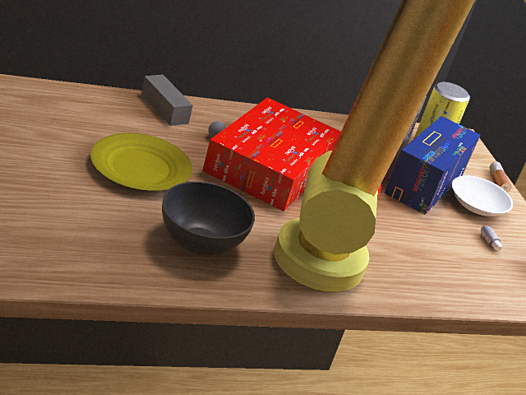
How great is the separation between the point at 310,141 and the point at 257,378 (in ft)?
3.411

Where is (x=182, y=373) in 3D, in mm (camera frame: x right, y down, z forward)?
(-207, 448, 2227)

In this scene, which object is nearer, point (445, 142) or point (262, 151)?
point (262, 151)

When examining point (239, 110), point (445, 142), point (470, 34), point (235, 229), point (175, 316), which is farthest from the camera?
point (470, 34)

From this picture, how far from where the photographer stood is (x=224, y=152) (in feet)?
4.371

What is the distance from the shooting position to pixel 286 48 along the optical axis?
5.759ft

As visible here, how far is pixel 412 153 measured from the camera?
55.02 inches

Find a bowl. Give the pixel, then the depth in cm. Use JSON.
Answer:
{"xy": [482, 196], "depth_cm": 150.9}

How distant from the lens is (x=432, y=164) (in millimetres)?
1384

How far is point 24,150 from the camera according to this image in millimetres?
1296

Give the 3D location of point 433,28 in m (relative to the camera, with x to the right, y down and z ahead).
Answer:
(0.196, -0.194, 1.001)

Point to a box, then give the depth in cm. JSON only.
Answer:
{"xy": [431, 164], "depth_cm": 138.3}

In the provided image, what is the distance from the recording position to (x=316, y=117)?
63.36 inches

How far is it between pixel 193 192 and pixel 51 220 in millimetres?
201

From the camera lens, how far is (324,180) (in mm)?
1142

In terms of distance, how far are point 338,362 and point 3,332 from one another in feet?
2.946

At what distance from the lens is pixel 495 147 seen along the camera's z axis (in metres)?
2.963

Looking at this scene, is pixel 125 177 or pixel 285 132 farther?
pixel 285 132

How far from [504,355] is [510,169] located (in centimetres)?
72.9
